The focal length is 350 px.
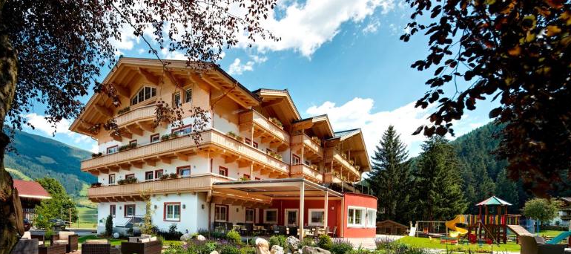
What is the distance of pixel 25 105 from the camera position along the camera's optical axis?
6.30 m

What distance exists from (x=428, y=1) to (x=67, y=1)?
17.0ft

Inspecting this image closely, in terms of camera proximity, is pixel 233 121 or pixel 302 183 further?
pixel 233 121

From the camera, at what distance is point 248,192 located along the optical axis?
74.4 feet

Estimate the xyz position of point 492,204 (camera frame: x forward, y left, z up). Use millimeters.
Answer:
(23881, -13415, -5094)

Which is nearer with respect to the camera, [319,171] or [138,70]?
[138,70]

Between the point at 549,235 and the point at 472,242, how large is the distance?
25.3m

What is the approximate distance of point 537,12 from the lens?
2.65m

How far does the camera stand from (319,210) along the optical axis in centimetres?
2459

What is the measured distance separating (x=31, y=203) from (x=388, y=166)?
41793mm

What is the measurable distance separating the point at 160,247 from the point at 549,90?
10.6 metres

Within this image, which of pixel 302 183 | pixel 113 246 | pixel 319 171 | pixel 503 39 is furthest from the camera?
pixel 319 171

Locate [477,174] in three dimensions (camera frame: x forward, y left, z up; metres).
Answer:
(82.69, -43.33, -10.76)

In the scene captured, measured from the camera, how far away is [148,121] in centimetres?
2297

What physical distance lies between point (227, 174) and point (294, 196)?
542cm

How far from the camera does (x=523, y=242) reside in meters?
13.9

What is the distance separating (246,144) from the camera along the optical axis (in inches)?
861

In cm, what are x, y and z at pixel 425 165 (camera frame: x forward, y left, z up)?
(4372, -1680, -467)

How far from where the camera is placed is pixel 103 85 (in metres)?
5.81

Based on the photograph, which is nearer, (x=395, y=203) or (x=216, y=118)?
(x=216, y=118)

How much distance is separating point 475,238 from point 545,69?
23.3 m

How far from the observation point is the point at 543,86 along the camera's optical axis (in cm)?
261

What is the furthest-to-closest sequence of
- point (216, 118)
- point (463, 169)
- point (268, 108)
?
1. point (463, 169)
2. point (268, 108)
3. point (216, 118)
